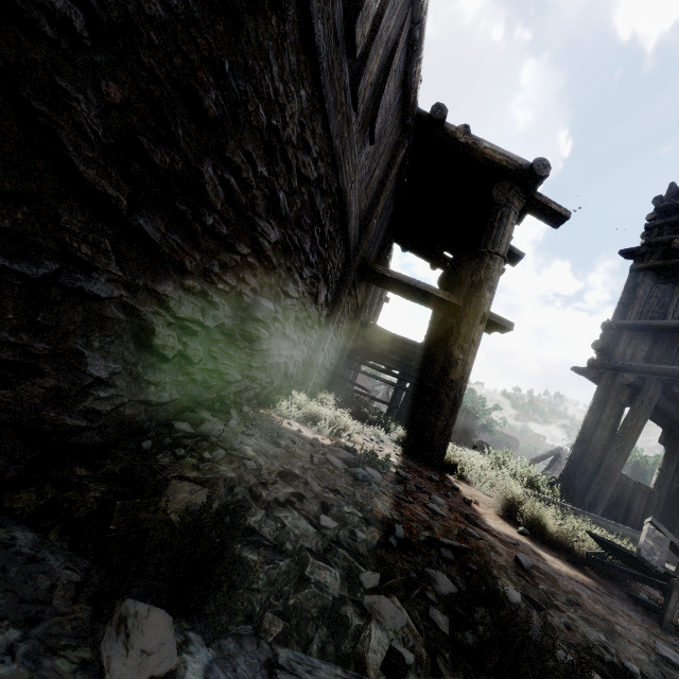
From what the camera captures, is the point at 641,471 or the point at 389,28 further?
the point at 641,471

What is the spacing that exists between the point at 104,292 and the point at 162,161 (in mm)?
528

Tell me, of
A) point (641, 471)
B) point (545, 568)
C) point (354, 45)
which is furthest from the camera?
point (641, 471)

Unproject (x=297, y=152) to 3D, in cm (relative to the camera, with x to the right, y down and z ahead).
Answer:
(-28, -123, 223)

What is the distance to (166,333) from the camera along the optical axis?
1647 mm

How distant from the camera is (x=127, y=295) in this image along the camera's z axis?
4.38ft

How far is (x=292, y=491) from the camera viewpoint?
70.2 inches

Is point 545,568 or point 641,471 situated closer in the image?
point 545,568

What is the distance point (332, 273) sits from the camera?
173 inches

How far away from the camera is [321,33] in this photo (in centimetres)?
195

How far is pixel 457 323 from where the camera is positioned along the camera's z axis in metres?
5.21

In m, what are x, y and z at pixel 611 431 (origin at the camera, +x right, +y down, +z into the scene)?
(5.01, 1.69, 6.25)

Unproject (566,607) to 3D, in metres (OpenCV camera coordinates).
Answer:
(1.19, 1.40, 1.78)

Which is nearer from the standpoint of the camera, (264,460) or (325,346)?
(264,460)

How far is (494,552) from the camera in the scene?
204 centimetres

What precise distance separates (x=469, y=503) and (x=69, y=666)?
307 centimetres

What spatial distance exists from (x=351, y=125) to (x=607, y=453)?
6817 millimetres

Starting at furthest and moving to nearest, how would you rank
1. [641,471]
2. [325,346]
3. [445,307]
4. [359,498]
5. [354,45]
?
[641,471]
[445,307]
[325,346]
[354,45]
[359,498]

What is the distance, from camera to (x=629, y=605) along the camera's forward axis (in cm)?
213

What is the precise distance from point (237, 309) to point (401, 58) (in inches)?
158

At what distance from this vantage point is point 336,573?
1355 mm

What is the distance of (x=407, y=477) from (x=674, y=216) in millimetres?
8116

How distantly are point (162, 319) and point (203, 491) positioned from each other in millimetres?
799
